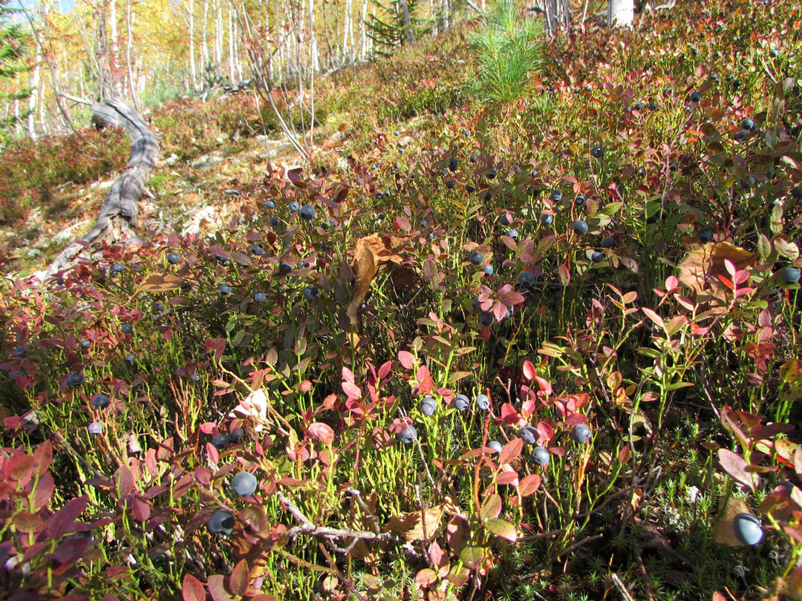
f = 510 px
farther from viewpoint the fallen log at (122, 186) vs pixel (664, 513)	The fallen log at (122, 186)
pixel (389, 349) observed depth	71.5 centimeters
